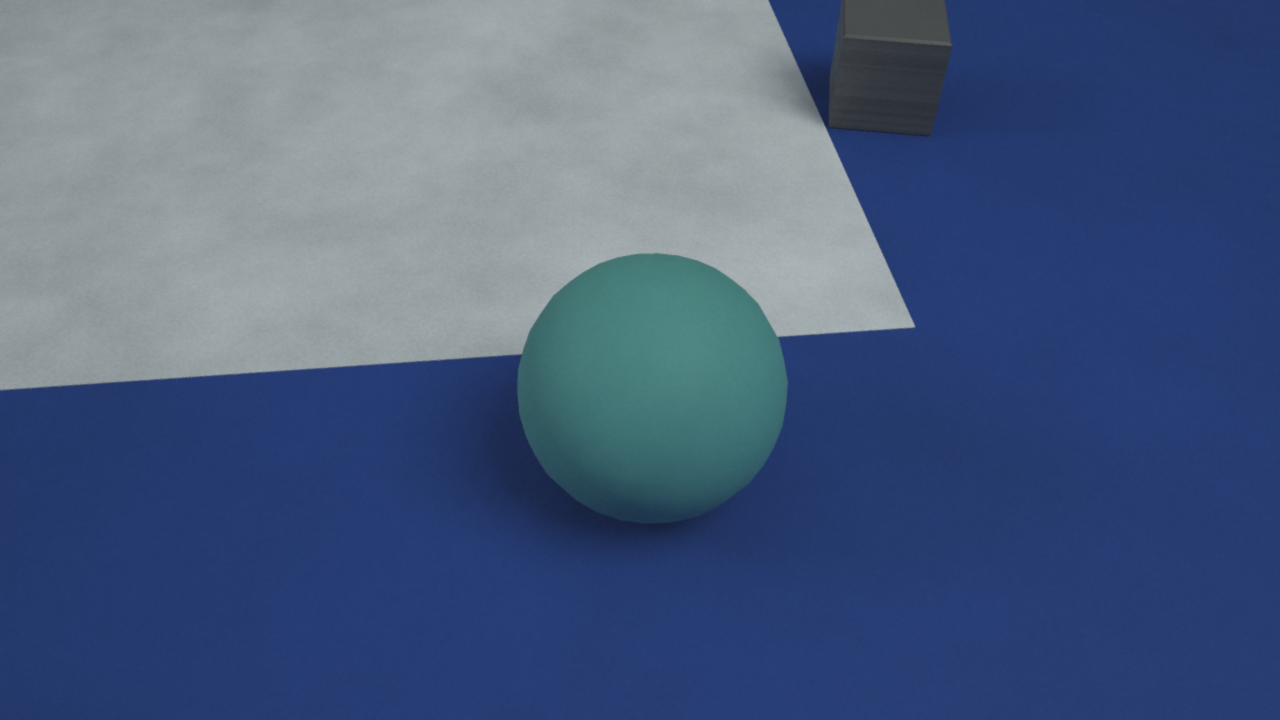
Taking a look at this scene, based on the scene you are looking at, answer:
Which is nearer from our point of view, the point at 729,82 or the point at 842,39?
the point at 842,39

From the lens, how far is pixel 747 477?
0.213 m

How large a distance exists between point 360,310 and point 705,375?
0.405ft

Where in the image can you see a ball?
(652, 388)

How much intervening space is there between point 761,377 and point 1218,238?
7.34 inches

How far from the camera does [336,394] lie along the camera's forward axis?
10.25 inches

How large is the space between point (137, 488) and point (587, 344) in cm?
11.5

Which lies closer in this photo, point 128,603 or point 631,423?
point 631,423

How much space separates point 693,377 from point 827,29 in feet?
0.828

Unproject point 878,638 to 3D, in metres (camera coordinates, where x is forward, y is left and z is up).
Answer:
(0.213, -0.048, -0.056)

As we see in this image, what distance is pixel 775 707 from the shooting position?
0.663 feet

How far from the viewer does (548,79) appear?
373 millimetres

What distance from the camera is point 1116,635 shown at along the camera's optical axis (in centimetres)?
21.4

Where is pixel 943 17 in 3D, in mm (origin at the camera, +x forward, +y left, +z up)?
(338, -97, 110)

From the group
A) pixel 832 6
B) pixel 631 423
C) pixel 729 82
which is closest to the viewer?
pixel 631 423

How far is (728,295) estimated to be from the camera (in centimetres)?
20.8

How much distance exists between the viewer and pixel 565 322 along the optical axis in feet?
0.673

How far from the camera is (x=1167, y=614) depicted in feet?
0.716
